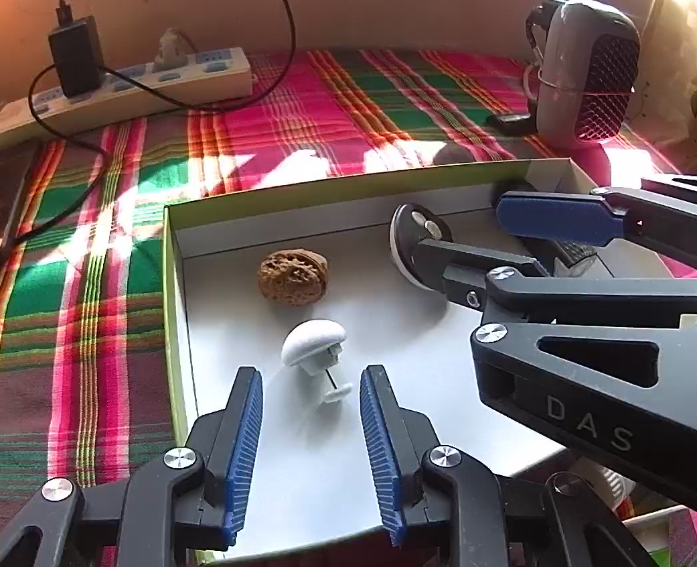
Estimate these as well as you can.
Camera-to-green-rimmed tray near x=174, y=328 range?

13.8 cm

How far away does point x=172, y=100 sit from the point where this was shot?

28.8 cm

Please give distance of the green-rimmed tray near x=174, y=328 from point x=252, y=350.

3.7 cm

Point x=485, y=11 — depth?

42.6 cm

